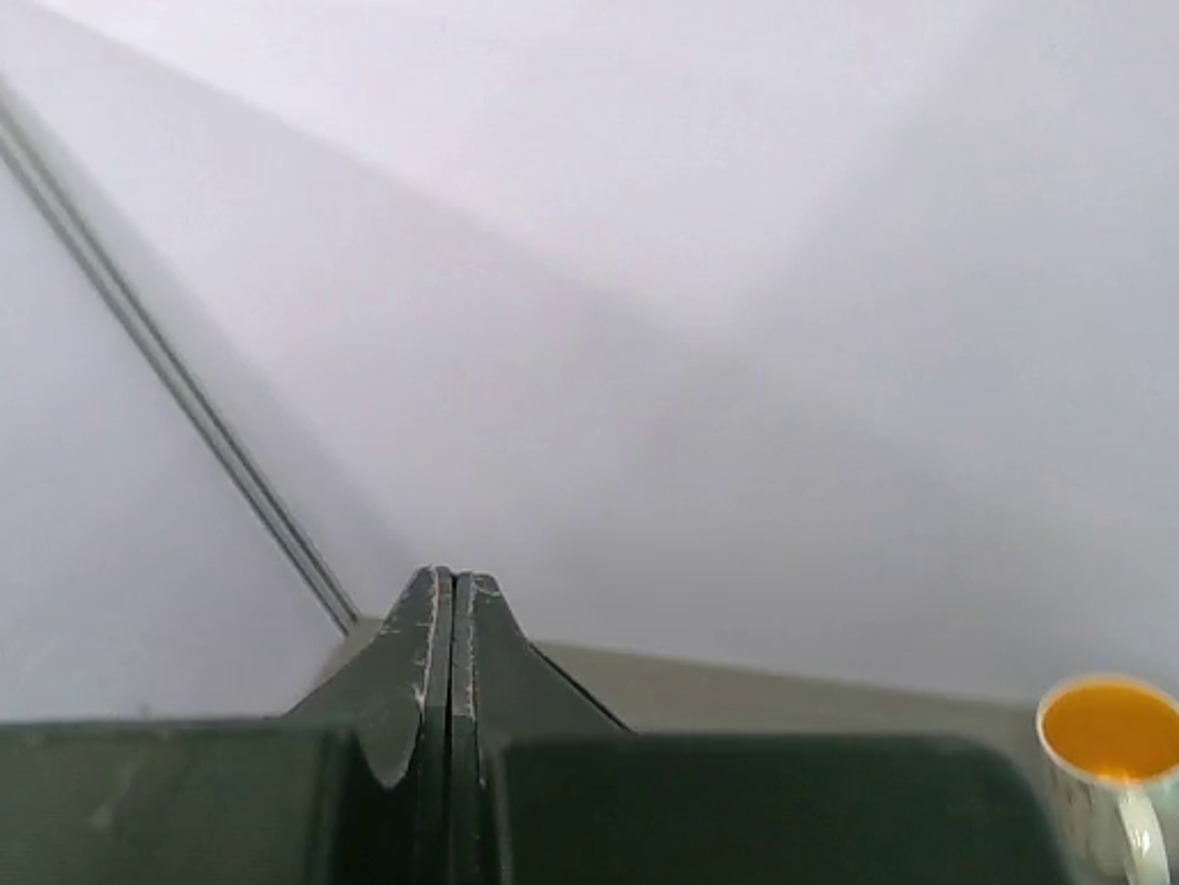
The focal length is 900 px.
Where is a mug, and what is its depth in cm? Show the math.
Location: (1120, 746)
Endpoints: (1118, 677), (1118, 874)
Apparent size = 874 - 677 = 197 px
True size ≈ 14.2 cm
Distance from the camera = focal length * true size / apparent size = 900 * 14.2 / 197 = 64.9 cm
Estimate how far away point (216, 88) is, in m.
0.724
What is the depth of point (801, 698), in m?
0.850
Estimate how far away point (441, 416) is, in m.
0.878
